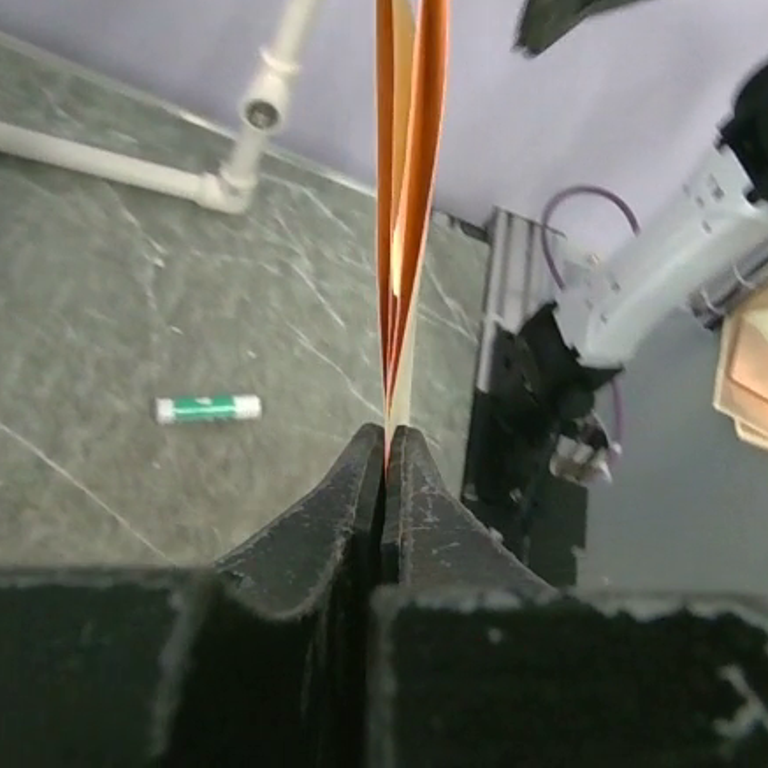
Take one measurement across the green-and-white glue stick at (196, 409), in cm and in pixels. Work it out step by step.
Physical size: about 8.3 cm
Edges: (155, 412), (260, 406)
Size in the image = sqrt((260 - 155)^2 + (412 - 406)^2) = 105 px
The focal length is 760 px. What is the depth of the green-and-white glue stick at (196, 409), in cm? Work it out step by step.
Depth = focal length * physical size / size in the image = 760 * 8.3 / 105 = 60.1 cm
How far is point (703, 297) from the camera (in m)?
0.954
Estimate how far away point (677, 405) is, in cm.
85.4
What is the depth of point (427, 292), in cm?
80.4
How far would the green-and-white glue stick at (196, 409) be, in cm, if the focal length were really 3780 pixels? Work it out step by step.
Depth = focal length * physical size / size in the image = 3780 * 8.3 / 105 = 298.8 cm
